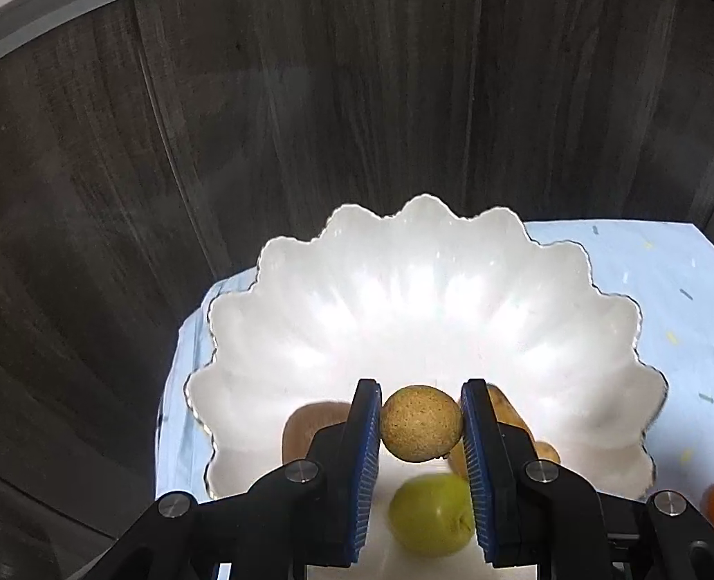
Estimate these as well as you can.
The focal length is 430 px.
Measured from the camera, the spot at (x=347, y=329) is 32cm away.
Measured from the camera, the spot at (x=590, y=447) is 22cm away.
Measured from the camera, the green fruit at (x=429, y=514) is 19cm away.
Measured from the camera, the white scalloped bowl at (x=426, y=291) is 33cm away.
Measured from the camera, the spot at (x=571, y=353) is 27cm away.
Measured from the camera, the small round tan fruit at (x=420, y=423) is 10cm away.
